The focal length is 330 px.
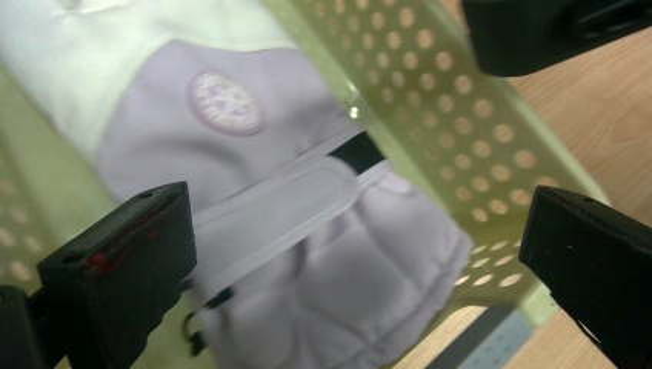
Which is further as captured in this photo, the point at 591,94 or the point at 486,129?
the point at 591,94

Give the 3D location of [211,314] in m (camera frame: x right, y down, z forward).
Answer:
(-0.037, 0.042, 0.108)

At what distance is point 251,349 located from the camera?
0.362ft

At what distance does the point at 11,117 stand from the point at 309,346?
7.63 inches

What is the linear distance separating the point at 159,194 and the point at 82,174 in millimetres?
135

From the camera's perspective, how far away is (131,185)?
11.8 centimetres

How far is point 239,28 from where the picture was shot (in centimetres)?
14.8

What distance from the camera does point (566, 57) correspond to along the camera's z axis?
3.06 inches

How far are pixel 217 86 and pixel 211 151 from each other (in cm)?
2.7

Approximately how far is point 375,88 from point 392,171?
8.7 centimetres

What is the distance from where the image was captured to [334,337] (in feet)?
0.375

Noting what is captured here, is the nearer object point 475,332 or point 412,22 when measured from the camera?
point 475,332

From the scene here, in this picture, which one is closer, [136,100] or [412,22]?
[136,100]

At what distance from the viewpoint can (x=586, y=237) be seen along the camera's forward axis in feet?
0.228

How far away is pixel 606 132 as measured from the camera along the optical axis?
0.266 meters

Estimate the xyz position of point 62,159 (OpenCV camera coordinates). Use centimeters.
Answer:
(-13.9, -1.4, 17.4)

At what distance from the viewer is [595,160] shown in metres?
0.253
